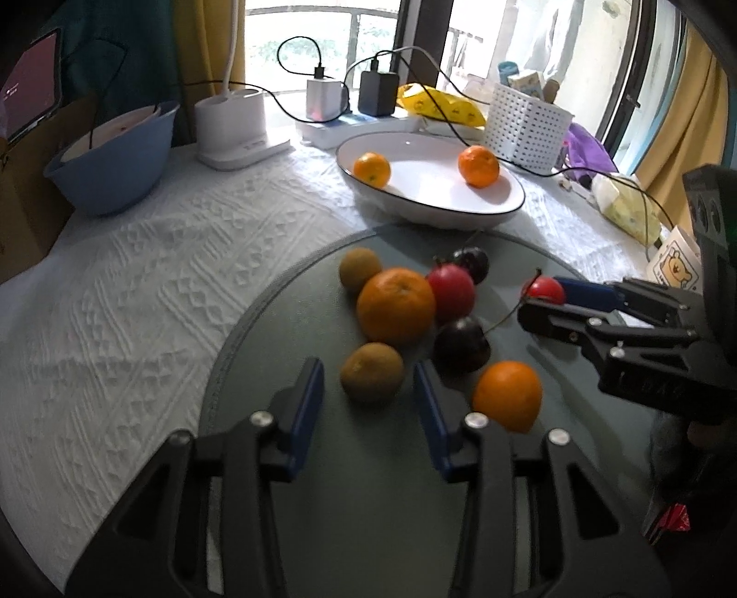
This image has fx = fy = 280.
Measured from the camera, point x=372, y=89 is 29.9 centimetres away.
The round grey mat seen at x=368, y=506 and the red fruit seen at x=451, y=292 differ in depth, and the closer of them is the round grey mat.
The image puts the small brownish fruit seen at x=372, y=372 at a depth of 11.1 centimetres.
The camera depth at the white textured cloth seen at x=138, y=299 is 14.0 centimetres.
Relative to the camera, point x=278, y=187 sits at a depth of 23.2 centimetres.
